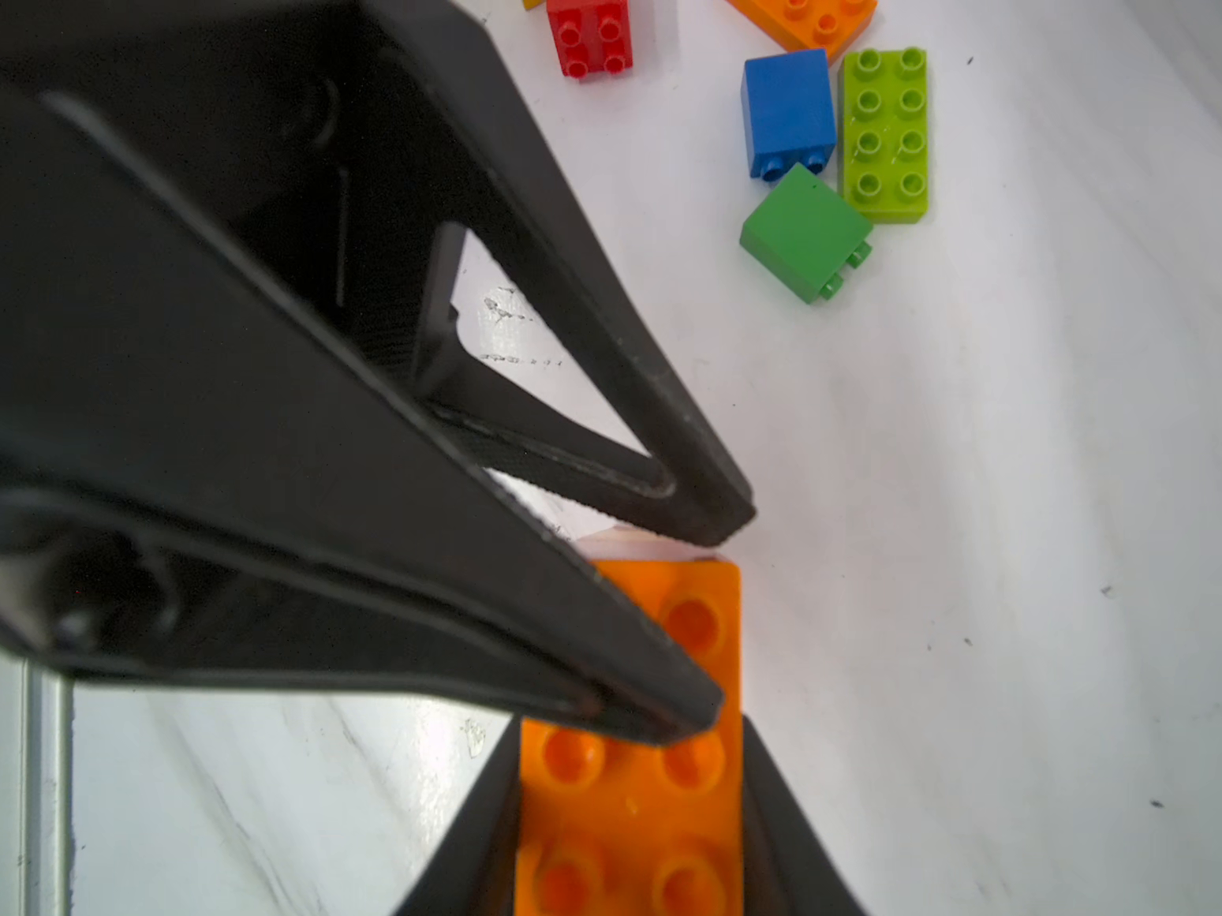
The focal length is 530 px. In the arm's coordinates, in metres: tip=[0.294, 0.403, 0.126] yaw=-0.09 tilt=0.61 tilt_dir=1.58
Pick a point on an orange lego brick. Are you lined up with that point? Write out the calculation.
Orange lego brick: at (630, 836)
Where the gripper would land if lowered straight down: (629, 755)
Offset right in the picture: about 0.002 m
Offset up in the picture: about 0.000 m
Picture right, in the arm's axes = (cos(yaw), sin(yaw)) = (cos(-0.09), sin(-0.09)) = (0.996, -0.090)
Picture up, in the arm's axes = (-sin(yaw), cos(yaw)) = (0.090, 0.996)
Move = offset right * picture right + offset up * picture up = 0.002 * (0.996, -0.090) + 0.000 * (0.090, 0.996) = (0.002, 0.000) m
Target = tip + move = (0.294, 0.403) + (0.002, 0.000) = (0.296, 0.403) m
Distance to move = sqrt(0.002^2 + 0.000^2) = 0.002 m
Lined up (within 0.02 m)? 0.002 < 0.02, so yes
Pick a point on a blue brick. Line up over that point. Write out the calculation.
Blue brick: at (788, 93)
Where the gripper would land if lowered straight down: (629, 755)
Offset right in the picture: about 0.054 m
Offset up in the picture: about 0.195 m
Picture right, in the arm's axes = (cos(yaw), sin(yaw)) = (cos(-0.09), sin(-0.09)) = (0.996, -0.090)
Picture up, in the arm's axes = (-sin(yaw), cos(yaw)) = (0.090, 0.996)
Move = offset right * picture right + offset up * picture up = 0.054 * (0.996, -0.090) + 0.195 * (0.090, 0.996) = (0.071, 0.189) m
Target = tip + move = (0.294, 0.403) + (0.071, 0.189) = (0.365, 0.592) m
Distance to move = sqrt(0.071^2 + 0.189^2) = 0.202 m
Lined up to begin with (within 0.02 m)? 0.202 >= 0.02, so no
